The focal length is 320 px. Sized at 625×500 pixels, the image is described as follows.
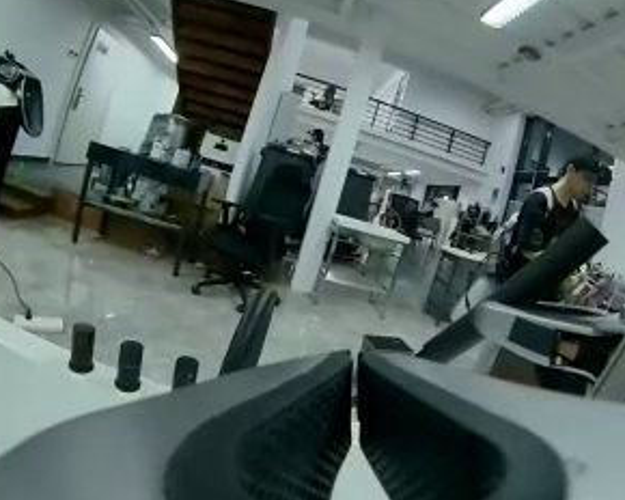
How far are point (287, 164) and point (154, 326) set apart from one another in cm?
160.7

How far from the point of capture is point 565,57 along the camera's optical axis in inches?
77.52

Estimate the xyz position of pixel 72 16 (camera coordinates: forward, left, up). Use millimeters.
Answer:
(2958, 3099, 2725)

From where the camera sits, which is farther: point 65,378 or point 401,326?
point 401,326

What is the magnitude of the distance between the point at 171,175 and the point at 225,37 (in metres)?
2.142

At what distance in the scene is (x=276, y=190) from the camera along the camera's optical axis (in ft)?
9.161

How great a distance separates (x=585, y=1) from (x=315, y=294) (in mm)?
3357

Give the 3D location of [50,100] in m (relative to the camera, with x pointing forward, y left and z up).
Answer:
(3.355, 3.428, 1.759)

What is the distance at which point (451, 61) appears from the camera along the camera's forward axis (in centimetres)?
288.6

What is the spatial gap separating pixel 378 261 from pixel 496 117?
3895 mm

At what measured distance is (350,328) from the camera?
2.660 meters

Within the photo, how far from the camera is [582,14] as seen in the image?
1584 mm

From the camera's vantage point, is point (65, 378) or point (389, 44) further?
point (389, 44)

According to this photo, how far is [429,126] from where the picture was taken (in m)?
5.025

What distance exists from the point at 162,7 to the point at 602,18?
5.062 metres

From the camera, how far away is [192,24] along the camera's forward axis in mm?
3329

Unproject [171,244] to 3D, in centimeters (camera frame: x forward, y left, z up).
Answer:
(317.2, 140.2, 2.8)

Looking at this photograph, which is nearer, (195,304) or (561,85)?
(195,304)

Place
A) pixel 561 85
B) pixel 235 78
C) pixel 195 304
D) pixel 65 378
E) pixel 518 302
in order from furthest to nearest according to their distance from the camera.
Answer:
1. pixel 235 78
2. pixel 561 85
3. pixel 195 304
4. pixel 65 378
5. pixel 518 302

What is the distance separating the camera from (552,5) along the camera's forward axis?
1658mm

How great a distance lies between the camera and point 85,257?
237.7cm

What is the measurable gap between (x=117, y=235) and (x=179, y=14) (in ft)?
8.746

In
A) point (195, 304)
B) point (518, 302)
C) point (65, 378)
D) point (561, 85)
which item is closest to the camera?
point (518, 302)
